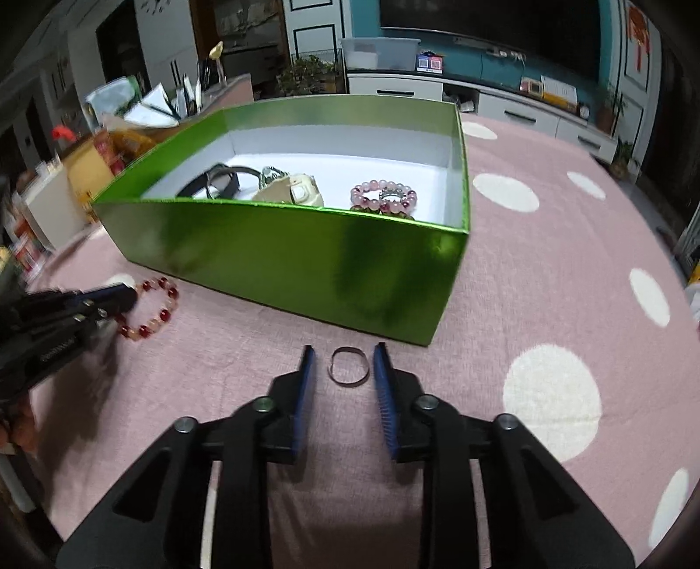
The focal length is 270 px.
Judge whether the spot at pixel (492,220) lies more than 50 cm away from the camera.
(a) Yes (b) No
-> b
